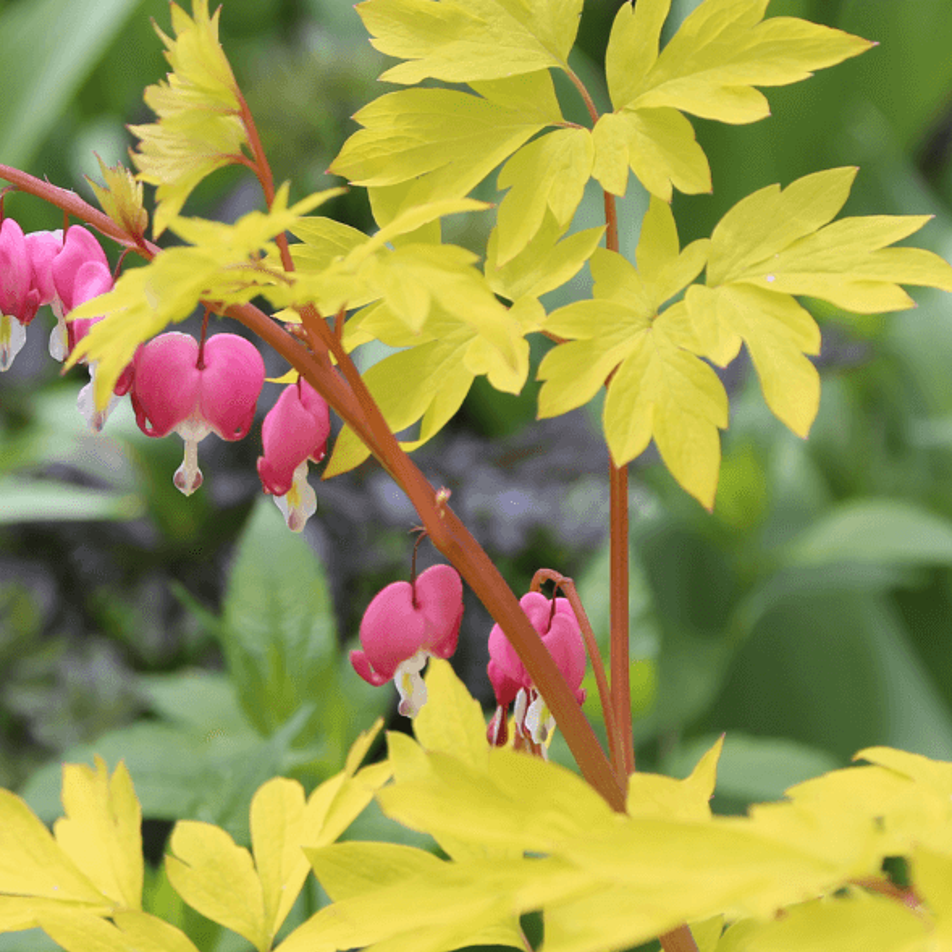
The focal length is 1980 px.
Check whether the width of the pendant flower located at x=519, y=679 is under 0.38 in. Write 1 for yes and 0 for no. 0
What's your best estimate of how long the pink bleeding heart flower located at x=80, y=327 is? 1.2 in
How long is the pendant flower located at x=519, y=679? 1.1 in
